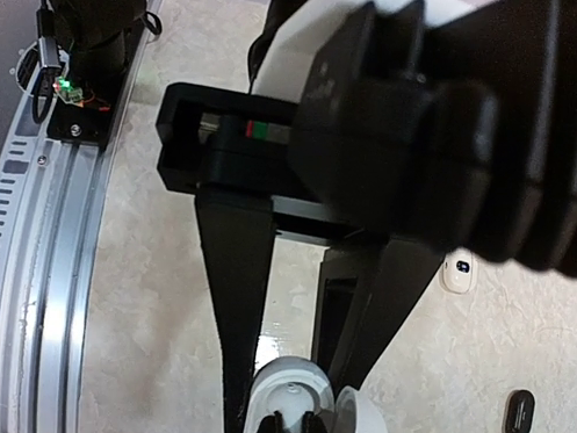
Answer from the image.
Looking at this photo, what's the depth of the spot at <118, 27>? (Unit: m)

The spot at <118, 27> sits about 0.302 meters away.

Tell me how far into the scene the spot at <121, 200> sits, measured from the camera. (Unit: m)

0.363 meters or so.

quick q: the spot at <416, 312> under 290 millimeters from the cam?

No.

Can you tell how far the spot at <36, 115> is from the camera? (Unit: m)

Roughly 0.329 meters from the viewpoint.

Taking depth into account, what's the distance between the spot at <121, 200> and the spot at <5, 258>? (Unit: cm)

Roughly 13.2 centimeters.

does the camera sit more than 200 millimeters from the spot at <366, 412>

No.

